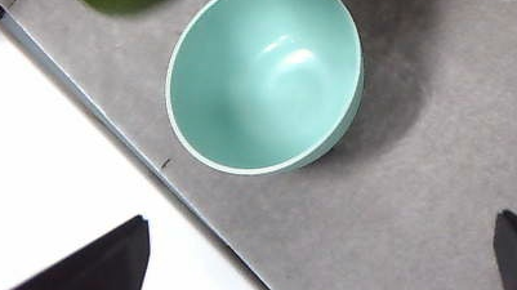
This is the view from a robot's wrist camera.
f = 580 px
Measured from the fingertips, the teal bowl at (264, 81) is 26.6 cm away.
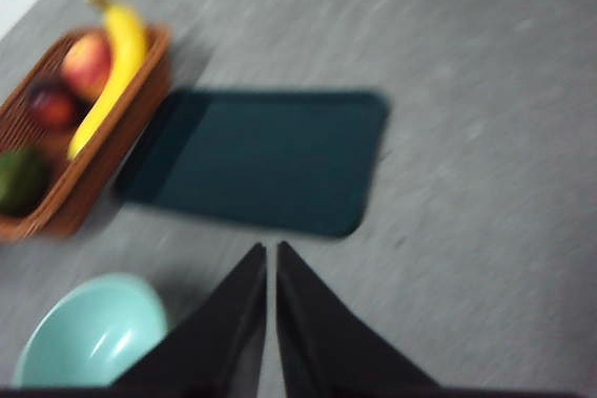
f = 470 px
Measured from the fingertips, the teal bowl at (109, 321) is 31.7 cm away.
